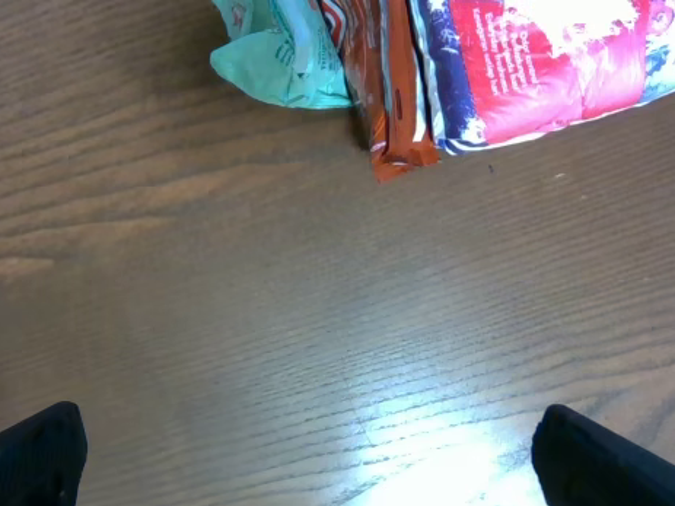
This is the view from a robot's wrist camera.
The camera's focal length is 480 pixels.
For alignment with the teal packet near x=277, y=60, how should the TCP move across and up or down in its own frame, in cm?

It's 1.2 cm left and 6.0 cm up.

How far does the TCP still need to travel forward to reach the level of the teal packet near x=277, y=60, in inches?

Roughly 6.8 in ahead of the tips.

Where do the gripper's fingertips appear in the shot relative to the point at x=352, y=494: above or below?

In the shot, the gripper's fingertips are above the point at x=352, y=494.

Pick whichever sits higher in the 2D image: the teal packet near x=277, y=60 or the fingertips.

The teal packet near x=277, y=60 is higher in the 2D image.

